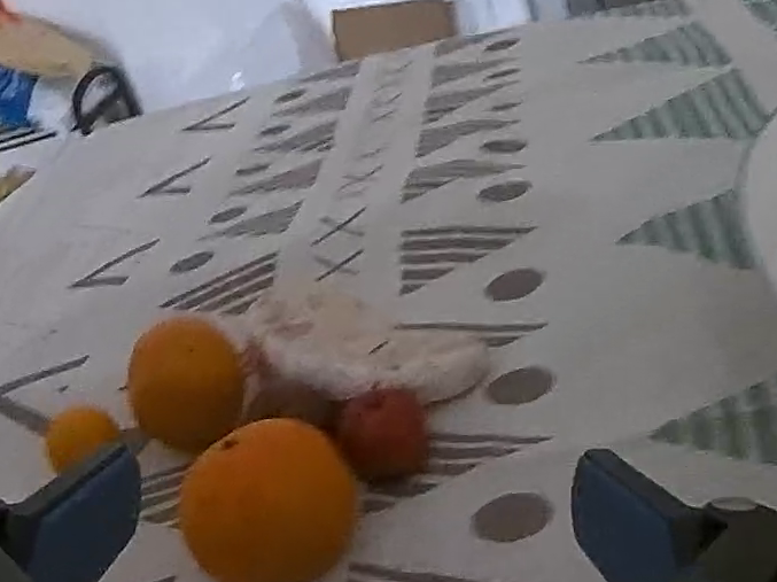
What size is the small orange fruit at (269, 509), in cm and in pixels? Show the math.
Real span ~ 3.9 cm
Edge pixels: (226, 437), (312, 580)
Span in pixels = sqrt((312 - 226)**2 + (580 - 437)**2) = 167 px
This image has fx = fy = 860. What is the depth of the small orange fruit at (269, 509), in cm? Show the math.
Depth = focal length * real span / span in pixels = 860 * 3.9 / 167 = 20.1 cm
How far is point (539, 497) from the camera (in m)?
0.19
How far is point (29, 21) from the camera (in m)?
1.88
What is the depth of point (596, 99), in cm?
36.1
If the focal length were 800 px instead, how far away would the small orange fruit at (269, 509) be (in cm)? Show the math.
Depth = focal length * real span / span in pixels = 800 * 3.9 / 167 = 18.7 cm
